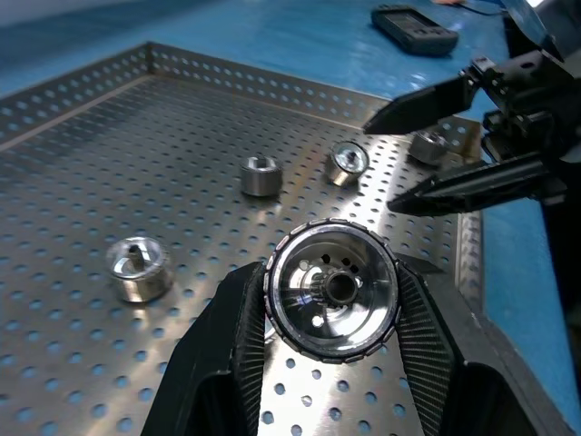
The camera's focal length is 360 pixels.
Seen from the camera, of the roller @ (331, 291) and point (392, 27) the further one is point (392, 27).
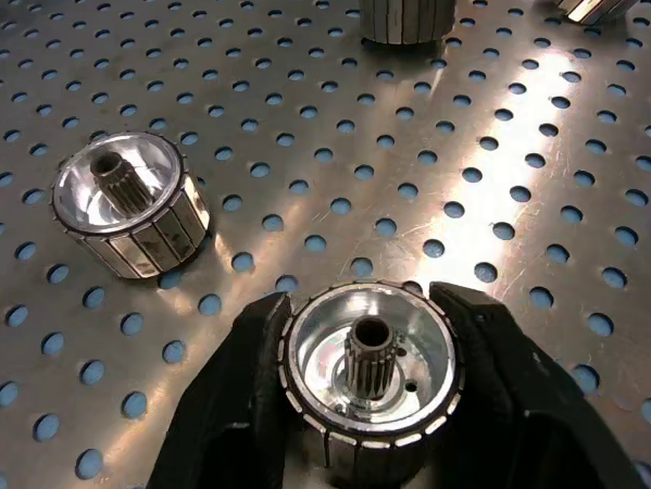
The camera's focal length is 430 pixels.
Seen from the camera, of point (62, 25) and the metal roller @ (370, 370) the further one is point (62, 25).
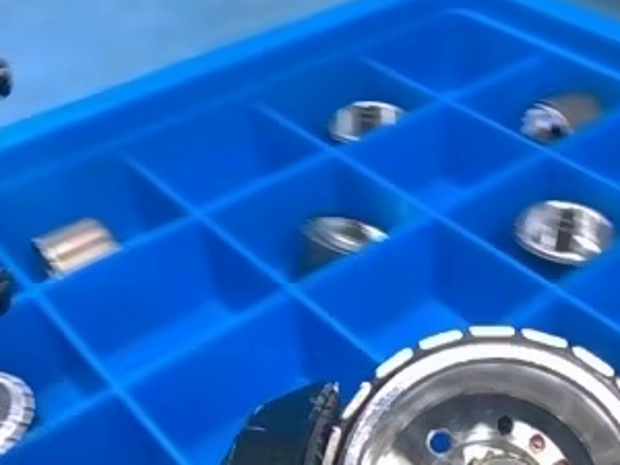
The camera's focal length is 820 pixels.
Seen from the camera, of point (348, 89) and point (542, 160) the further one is point (348, 89).
